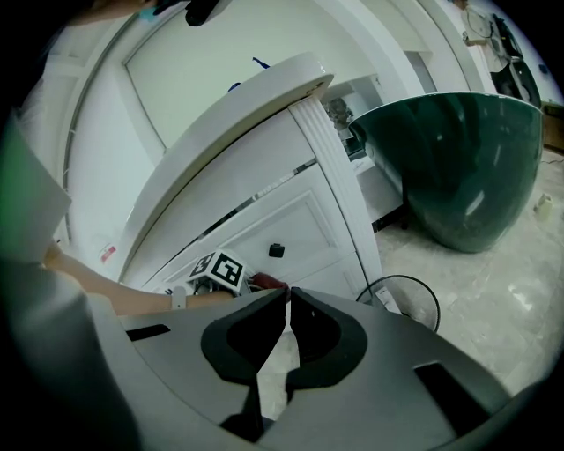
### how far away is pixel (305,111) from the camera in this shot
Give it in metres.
Maybe 0.156 m.

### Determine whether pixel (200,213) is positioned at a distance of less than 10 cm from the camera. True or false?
False.

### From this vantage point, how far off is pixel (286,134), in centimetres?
Looks like 17.1 cm.

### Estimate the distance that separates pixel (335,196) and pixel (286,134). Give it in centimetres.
Straight line: 12.6 cm.

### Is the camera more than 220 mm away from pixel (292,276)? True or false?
True.

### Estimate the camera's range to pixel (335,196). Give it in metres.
Somewhere near 0.217 m.

